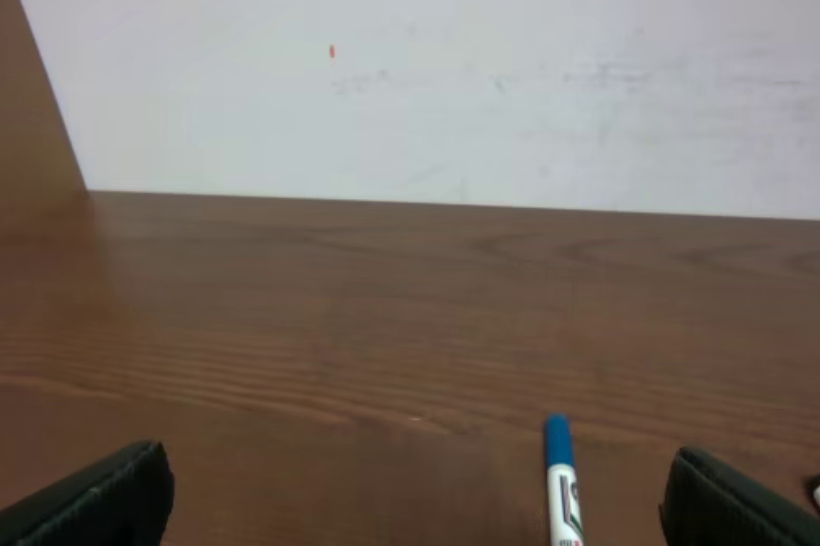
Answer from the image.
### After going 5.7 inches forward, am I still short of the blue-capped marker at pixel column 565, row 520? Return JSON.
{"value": false}

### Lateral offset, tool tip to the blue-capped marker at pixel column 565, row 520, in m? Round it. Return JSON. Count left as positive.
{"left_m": -0.07}

